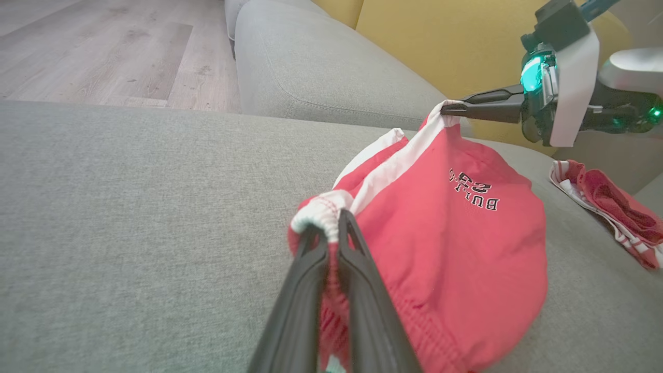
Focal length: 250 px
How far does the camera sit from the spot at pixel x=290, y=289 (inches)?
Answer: Its depth is about 2.6 in.
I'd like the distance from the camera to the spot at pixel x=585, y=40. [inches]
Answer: About 7.5 in.
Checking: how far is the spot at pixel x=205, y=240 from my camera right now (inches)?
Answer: Roughly 6.0 in from the viewpoint.
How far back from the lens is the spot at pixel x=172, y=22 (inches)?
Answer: Estimated at 65.7 in.
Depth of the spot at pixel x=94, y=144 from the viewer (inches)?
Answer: Maybe 7.6 in.
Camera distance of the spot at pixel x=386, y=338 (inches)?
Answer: That's 2.2 in.
